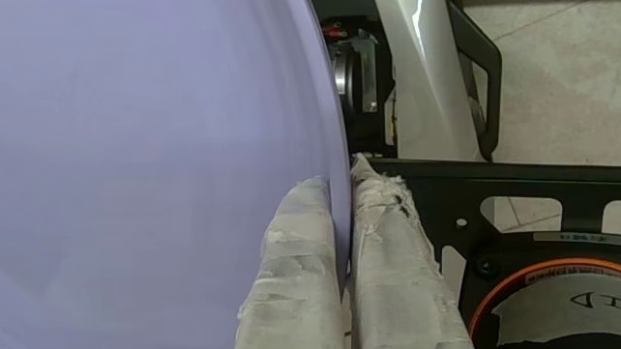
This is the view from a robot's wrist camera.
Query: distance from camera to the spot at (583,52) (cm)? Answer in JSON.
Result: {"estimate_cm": 93.2}
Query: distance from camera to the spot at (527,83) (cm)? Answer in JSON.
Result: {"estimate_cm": 97.3}
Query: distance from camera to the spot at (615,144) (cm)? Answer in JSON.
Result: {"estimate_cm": 96.6}
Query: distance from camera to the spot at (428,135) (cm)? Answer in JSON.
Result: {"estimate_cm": 82.7}
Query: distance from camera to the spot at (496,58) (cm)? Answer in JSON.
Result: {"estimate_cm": 82.7}
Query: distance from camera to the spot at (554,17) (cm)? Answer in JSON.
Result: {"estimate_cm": 92.8}
